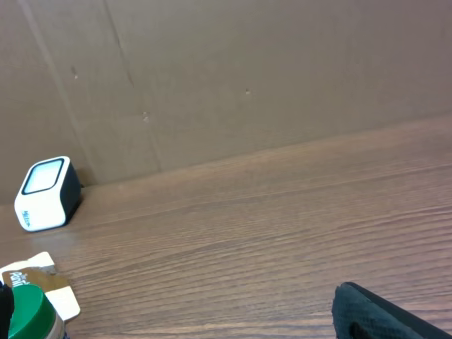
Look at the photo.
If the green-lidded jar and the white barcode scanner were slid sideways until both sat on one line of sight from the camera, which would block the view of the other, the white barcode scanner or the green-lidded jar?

The green-lidded jar

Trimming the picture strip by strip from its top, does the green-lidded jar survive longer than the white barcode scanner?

Yes

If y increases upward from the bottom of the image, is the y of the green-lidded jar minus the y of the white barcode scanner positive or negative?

Negative

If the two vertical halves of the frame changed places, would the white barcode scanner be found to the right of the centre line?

Yes

